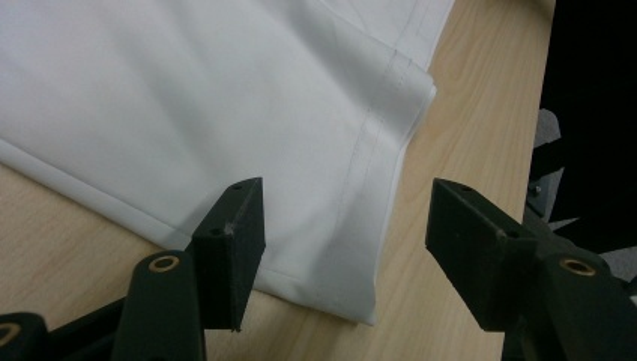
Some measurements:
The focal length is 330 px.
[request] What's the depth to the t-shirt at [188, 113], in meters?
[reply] 0.115 m
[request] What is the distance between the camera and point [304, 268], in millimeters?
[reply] 113 mm
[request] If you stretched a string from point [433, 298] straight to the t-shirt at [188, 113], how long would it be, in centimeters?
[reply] 11.8 cm
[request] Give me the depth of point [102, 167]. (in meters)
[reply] 0.097 m
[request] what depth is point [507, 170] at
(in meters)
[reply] 0.183 m
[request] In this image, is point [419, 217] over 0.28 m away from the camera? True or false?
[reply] false
